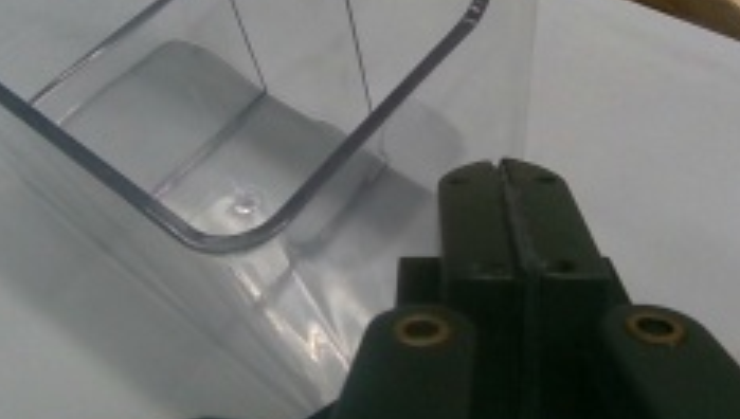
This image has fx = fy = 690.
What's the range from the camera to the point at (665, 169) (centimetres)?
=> 16 centimeters
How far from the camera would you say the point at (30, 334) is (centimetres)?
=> 17 centimeters
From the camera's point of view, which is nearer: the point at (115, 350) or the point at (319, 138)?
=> the point at (115, 350)
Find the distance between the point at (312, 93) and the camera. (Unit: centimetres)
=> 20 centimeters
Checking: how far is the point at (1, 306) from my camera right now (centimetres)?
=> 17 centimeters
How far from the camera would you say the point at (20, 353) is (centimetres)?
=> 16 centimeters
